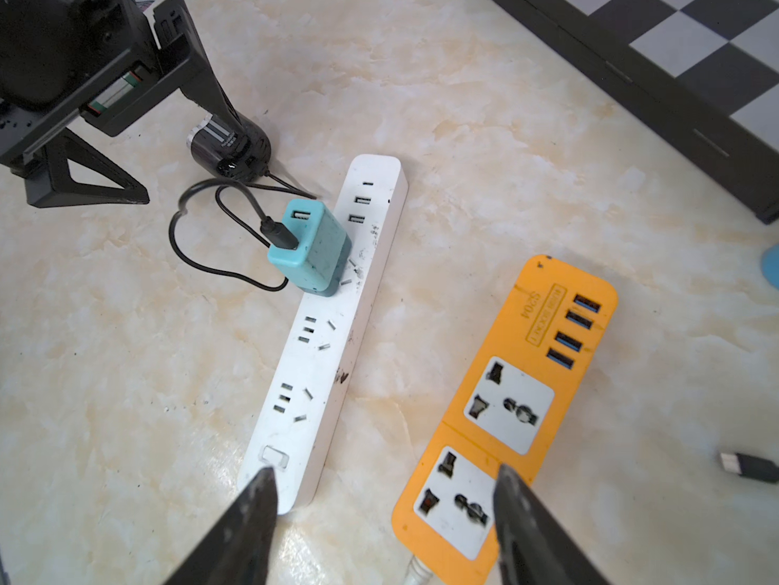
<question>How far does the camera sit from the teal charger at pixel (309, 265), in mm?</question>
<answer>Looks like 196 mm.</answer>
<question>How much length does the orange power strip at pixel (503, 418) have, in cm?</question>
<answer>Roughly 15.9 cm at its longest.</answer>
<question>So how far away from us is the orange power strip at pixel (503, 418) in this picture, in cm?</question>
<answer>I'd estimate 17.7 cm.</answer>
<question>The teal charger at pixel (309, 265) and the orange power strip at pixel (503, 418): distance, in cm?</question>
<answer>Close to 12.6 cm.</answer>
